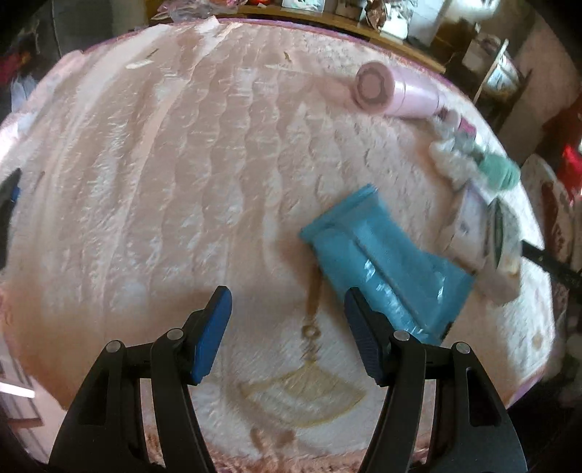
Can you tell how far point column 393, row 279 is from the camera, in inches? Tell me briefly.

The camera is separated from point column 393, row 279 by 5 in.

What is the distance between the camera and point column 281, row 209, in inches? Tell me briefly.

Measured from the camera, point column 281, row 209 is 6 in away.

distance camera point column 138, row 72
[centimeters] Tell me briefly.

Seen from the camera, point column 138, row 72 lies at a depth of 22 cm.

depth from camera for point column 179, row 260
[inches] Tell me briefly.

The range from the camera to point column 179, row 260 is 5 in.

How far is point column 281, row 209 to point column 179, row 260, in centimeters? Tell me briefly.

Going straight from point column 281, row 209 to point column 179, row 260 covers 8 cm.

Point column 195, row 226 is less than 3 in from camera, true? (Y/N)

N

